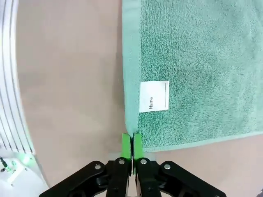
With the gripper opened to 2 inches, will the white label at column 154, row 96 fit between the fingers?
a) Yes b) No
a) Yes

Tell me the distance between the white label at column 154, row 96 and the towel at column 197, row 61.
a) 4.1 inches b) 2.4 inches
b) 2.4 inches

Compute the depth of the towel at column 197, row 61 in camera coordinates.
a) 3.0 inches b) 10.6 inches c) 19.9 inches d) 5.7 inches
d) 5.7 inches

